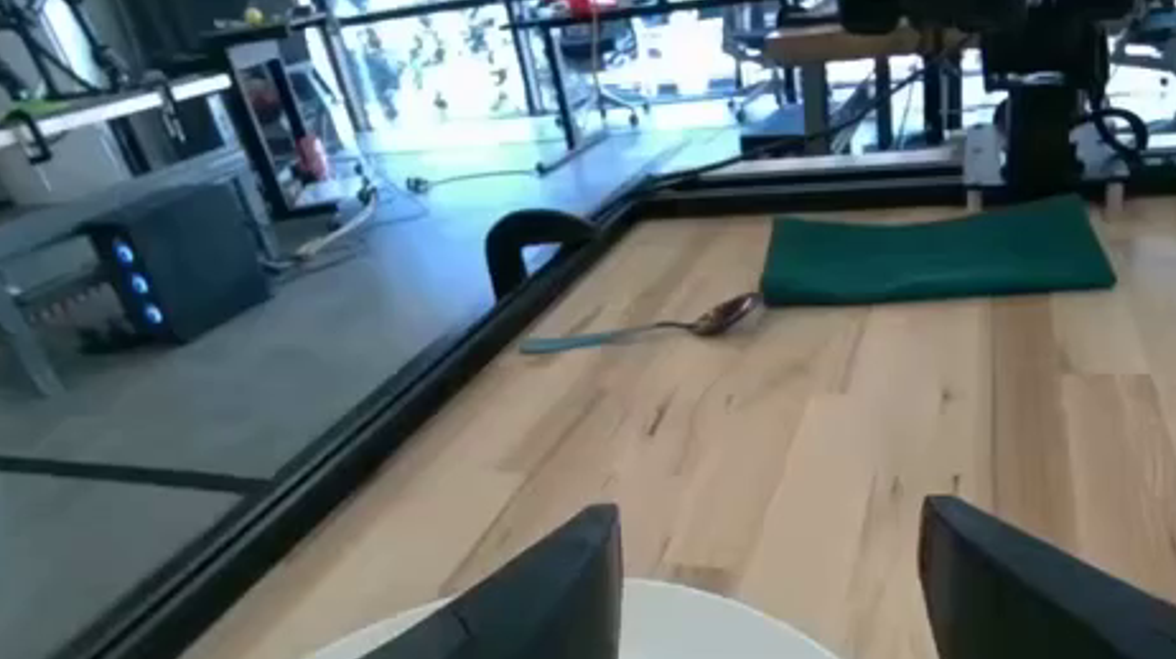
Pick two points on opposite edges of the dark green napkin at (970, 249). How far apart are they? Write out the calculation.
True size ≈ 22.7 cm
Edges: (768, 263), (1098, 241)
Size in pixels = sqrt((1098 - 768)^2 + (263 - 241)^2) = 331 px
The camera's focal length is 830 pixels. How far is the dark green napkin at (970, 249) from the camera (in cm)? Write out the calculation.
Depth = focal length * true size / size in pixels = 830 * 22.7 / 331 = 56.9 cm
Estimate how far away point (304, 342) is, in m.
3.07
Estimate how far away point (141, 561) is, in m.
1.95
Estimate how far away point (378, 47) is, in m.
4.87
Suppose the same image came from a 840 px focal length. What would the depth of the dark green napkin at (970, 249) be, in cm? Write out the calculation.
Depth = focal length * true size / size in pixels = 840 * 22.7 / 331 = 57.6 cm
